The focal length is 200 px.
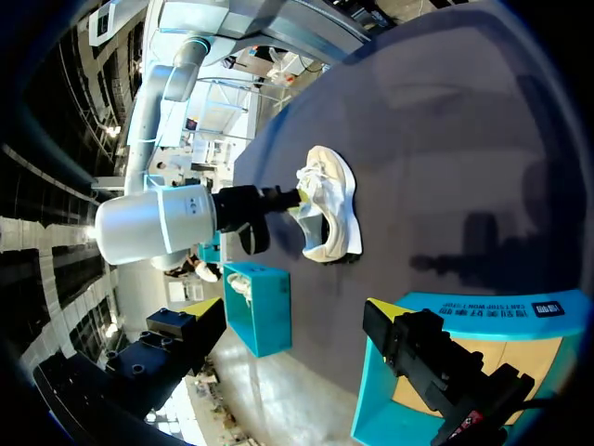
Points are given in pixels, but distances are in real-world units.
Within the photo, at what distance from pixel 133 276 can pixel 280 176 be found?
26.714ft

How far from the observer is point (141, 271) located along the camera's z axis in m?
5.708

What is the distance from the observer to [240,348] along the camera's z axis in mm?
3651

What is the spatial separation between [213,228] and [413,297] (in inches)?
13.40

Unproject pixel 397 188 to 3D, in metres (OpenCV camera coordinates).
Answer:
(0.198, -0.076, 0.338)

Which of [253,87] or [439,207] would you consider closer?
[439,207]

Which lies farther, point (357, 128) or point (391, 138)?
point (357, 128)

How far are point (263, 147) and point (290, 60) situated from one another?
1805 mm

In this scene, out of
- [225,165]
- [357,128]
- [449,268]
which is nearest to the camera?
[449,268]

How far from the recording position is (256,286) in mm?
575

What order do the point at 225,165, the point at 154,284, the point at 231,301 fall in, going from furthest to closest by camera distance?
the point at 154,284
the point at 225,165
the point at 231,301

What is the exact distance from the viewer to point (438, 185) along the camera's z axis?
0.875 feet

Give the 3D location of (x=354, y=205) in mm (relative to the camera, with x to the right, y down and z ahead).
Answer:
(134, -50, 431)

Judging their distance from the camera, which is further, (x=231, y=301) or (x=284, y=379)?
(x=284, y=379)

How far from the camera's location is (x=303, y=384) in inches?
72.17

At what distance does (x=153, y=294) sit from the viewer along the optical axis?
233.28 inches

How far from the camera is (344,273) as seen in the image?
0.449 m

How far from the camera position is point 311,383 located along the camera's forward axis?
170.7cm

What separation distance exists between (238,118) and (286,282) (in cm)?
377.2

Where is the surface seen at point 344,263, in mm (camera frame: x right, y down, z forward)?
(117, 84, 449)

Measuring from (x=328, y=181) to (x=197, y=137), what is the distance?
4138 mm

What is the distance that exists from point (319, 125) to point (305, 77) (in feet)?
6.478

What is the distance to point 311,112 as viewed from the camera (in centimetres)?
55.5
